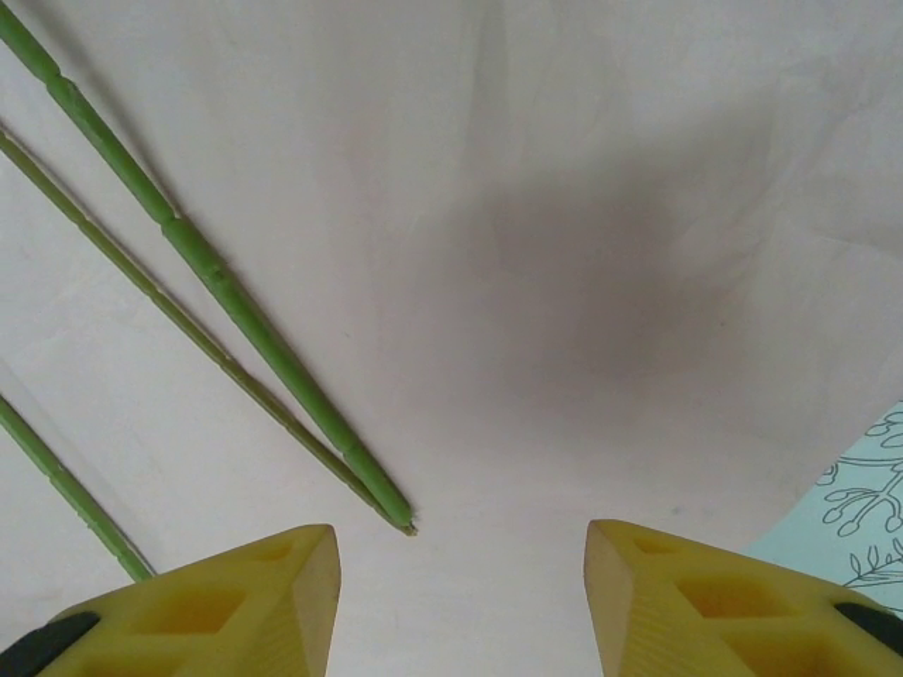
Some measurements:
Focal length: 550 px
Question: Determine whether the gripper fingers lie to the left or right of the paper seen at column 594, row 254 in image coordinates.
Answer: left

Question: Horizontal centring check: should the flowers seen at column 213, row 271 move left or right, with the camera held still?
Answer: right

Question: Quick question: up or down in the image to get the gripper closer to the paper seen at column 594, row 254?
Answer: up

